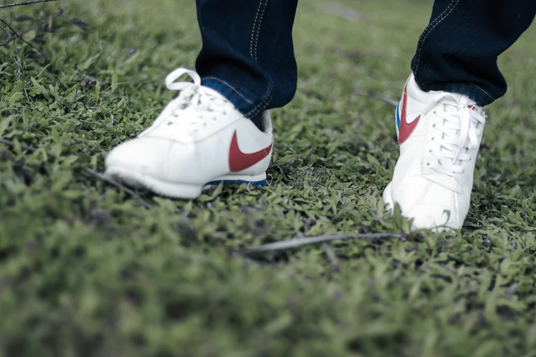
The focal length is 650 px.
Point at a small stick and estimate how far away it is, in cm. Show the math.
Location: (320, 240)
Edges: (242, 251), (406, 234)
Size in pixels = sqrt((406 - 242)^2 + (251 - 234)^2) = 165 px
True size ≈ 23.7 cm
Distance from the camera = focal length * true size / size in pixels = 650 * 23.7 / 165 = 93.4 cm
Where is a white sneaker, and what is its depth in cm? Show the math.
Location: (194, 145)
Edges: (105, 163), (271, 128)
Size in pixels = sqrt((271 - 105)^2 + (163 - 128)^2) = 170 px
True size ≈ 26.2 cm
Distance from the camera = focal length * true size / size in pixels = 650 * 26.2 / 170 = 100.2 cm
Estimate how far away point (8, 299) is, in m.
0.721
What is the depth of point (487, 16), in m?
1.081
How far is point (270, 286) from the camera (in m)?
0.832
